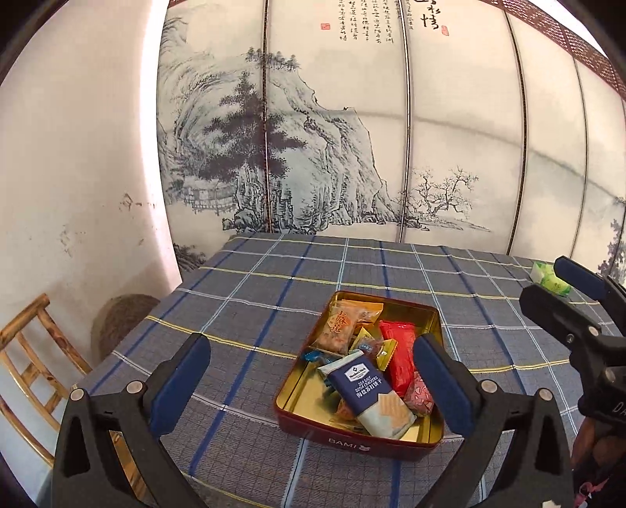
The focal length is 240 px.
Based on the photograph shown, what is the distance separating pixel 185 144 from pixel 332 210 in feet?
2.11

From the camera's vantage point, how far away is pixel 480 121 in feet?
1.94

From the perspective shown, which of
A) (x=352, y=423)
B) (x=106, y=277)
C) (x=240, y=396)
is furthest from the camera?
(x=106, y=277)

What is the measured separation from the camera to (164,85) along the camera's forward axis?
0.64 metres

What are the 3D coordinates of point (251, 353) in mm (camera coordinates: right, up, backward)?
(-89, -129, -333)

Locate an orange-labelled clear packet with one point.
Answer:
[344, 322]

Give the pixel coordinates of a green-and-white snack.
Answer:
[548,278]

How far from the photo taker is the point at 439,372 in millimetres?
77

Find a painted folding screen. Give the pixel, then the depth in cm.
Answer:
[352,137], 72.0 cm

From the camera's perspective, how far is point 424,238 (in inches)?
33.00

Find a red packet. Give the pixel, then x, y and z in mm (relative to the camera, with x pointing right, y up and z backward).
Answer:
[399, 354], at (113, -113, -280)

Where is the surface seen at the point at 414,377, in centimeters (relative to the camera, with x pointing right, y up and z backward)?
(12.6, -13.6, -25.2)

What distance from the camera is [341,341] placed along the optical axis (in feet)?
0.99

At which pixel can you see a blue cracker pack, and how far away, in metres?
(366,391), 0.233 metres

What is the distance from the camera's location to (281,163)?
78.5 centimetres

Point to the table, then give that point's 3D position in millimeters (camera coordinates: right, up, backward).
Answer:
[274, 281], at (-81, -34, -520)

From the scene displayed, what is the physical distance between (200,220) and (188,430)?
86.9cm

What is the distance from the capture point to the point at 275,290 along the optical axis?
0.49 meters

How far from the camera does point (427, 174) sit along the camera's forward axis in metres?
0.74

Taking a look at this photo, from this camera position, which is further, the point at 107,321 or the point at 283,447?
the point at 107,321

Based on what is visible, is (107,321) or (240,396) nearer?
(240,396)

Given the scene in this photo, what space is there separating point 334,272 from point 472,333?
0.33 metres

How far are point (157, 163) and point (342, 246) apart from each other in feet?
2.78
